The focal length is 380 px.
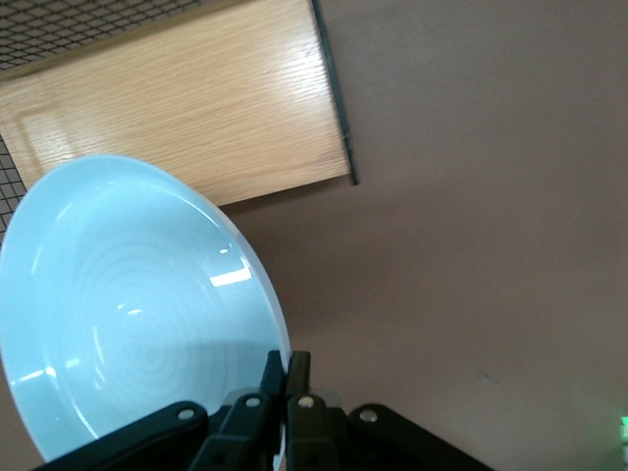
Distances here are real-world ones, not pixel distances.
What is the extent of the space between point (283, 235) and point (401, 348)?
0.232 m

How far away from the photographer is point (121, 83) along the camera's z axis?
0.307 metres

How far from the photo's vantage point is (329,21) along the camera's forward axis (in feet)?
1.409

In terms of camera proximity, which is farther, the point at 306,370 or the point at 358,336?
the point at 358,336

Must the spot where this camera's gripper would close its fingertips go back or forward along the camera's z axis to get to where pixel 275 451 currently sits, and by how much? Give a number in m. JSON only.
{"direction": "back", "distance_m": 0.037}

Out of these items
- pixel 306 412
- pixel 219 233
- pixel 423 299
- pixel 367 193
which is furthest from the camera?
pixel 423 299

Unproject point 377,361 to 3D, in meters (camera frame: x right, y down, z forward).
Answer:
(0.087, 0.179, 0.546)

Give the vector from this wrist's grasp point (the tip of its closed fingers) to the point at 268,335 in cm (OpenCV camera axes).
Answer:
(-1.0, -1.7, 0.3)

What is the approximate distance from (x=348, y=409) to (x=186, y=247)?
1.576 ft

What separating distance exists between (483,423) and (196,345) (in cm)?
53.3

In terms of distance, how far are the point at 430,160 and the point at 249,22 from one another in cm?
26.6

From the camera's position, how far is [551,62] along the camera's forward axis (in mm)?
421

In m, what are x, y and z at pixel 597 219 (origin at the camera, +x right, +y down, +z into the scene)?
(0.347, -0.022, 0.465)

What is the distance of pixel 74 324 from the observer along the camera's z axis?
21.4 centimetres

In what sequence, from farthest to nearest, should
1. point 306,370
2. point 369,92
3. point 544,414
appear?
point 544,414 > point 369,92 > point 306,370

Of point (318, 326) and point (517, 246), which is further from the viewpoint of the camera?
point (318, 326)

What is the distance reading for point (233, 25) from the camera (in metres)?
0.291

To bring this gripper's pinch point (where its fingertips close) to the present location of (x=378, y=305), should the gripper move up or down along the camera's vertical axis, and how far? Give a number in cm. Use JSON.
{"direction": "down", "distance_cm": 3.4}

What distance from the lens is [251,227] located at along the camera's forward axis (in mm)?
504

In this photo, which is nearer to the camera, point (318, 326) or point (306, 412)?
point (306, 412)

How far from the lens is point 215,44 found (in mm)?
296

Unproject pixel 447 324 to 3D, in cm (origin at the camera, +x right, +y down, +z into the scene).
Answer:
(18.1, 12.0, 52.0)

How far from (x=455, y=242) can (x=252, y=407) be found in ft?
1.395

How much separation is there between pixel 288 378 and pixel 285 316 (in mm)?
409

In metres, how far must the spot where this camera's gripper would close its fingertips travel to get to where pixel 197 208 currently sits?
0.084

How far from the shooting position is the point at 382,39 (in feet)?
1.410

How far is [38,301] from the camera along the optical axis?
21.3 centimetres
